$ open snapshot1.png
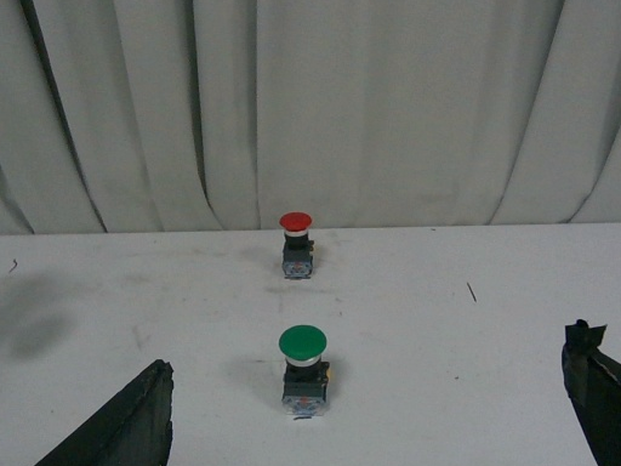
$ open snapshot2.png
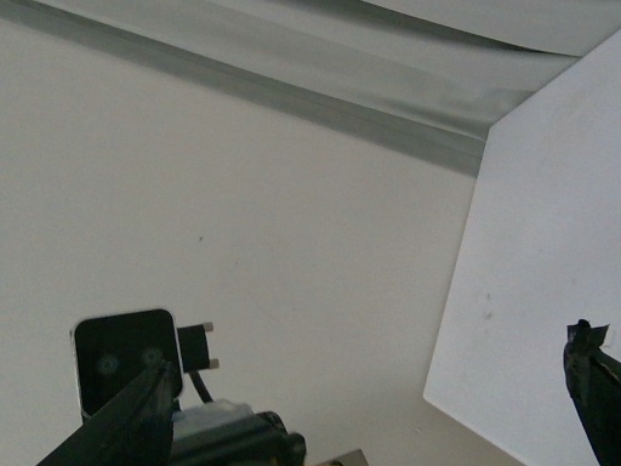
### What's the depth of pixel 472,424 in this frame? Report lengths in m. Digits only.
0.593

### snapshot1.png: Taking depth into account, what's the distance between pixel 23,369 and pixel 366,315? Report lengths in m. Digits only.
0.355

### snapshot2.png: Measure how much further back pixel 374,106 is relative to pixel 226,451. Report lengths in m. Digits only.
0.657

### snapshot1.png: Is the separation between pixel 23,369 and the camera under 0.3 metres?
No.

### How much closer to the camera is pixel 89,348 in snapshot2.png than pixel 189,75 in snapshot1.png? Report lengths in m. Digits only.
0.389

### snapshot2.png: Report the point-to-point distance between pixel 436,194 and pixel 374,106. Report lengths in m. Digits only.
0.179

